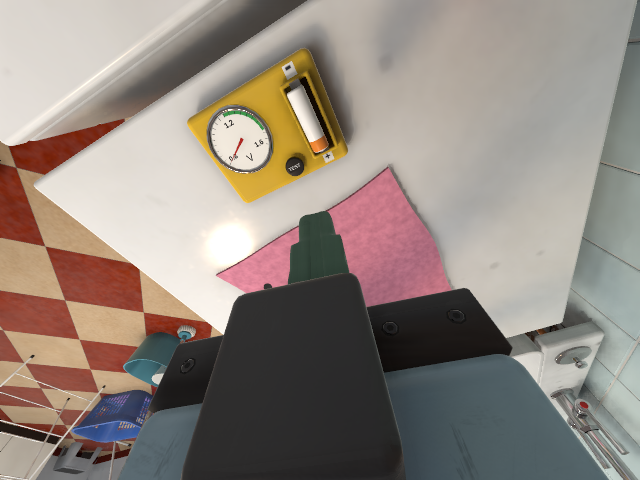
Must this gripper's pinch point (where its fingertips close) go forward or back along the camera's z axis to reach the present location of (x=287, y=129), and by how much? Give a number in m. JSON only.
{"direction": "forward", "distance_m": 0.049}

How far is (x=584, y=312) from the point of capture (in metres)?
0.497

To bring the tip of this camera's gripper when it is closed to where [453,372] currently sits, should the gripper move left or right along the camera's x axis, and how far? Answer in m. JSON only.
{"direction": "right", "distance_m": 0.031}

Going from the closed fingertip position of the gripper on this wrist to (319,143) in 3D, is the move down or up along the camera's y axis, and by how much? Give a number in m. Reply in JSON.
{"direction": "up", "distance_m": 0.074}

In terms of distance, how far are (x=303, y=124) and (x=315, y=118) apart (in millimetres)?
11

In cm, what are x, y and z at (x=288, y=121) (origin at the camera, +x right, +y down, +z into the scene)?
(-2.7, -10.2, 20.4)

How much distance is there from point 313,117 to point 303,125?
0.033ft

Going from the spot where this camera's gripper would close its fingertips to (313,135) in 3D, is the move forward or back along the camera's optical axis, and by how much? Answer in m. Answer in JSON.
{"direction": "forward", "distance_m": 0.036}

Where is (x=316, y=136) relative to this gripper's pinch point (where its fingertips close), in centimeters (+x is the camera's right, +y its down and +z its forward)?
(-0.2, -7.9, 3.6)

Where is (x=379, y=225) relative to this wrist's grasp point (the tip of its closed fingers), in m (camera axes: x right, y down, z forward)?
(0.075, -0.012, 0.136)

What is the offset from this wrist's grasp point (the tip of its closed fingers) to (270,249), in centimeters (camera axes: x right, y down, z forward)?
(-6.3, 1.9, 14.8)

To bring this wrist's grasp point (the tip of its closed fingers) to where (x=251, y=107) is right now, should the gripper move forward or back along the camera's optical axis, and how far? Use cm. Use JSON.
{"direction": "forward", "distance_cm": 3.8}

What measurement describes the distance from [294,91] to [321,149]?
4.6 cm

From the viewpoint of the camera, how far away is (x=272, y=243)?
300 millimetres

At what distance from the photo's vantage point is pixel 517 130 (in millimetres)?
242

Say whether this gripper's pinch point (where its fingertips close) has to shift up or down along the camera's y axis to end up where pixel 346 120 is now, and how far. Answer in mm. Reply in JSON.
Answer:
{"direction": "up", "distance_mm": 109}

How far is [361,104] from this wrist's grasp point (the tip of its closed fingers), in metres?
0.141

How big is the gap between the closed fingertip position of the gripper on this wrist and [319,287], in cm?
10.6

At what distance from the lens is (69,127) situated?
0.267 metres

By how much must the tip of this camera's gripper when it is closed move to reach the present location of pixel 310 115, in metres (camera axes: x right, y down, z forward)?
(-0.007, -0.092, 0.028)
